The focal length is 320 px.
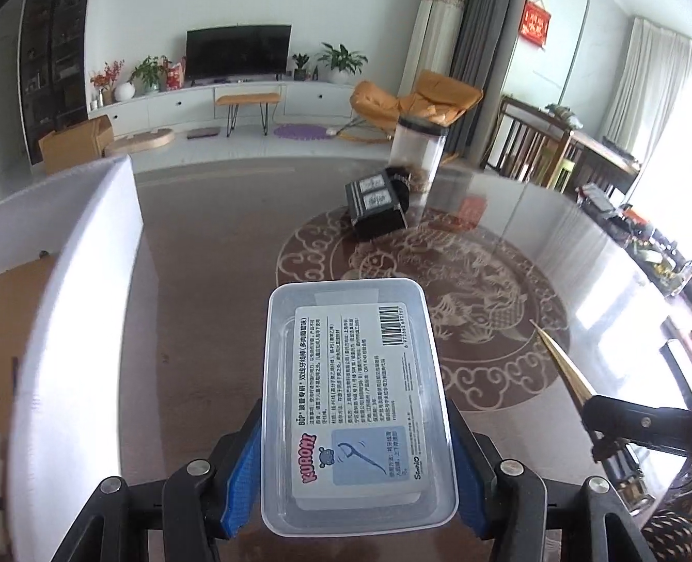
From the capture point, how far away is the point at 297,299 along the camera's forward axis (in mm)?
131

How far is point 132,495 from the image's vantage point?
0.061 m

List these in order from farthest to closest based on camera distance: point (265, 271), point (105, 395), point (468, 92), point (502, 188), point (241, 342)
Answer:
point (468, 92) > point (502, 188) > point (265, 271) > point (241, 342) > point (105, 395)

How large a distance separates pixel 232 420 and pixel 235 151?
2.151m

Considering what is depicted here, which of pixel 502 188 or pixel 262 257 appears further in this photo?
pixel 502 188

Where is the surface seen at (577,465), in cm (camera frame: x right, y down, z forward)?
(20.7, 15.5, 19.0)

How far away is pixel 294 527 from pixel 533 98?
3099 mm

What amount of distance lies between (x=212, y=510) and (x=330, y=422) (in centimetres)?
4.8

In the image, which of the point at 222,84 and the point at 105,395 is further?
the point at 222,84

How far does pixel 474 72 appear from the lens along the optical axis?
6.860ft

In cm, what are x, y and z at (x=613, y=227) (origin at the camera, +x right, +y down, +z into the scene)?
(87.7, -21.7, 77.0)

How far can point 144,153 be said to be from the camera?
1.945m

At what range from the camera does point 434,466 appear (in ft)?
0.283

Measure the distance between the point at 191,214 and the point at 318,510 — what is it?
1.300ft

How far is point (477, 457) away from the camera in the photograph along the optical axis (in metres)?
0.079

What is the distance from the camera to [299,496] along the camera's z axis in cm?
8.2

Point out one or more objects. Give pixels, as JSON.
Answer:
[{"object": "white-walled storage box", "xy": [76, 297]}, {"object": "glass table", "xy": [462, 285]}]

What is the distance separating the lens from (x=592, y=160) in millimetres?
2320
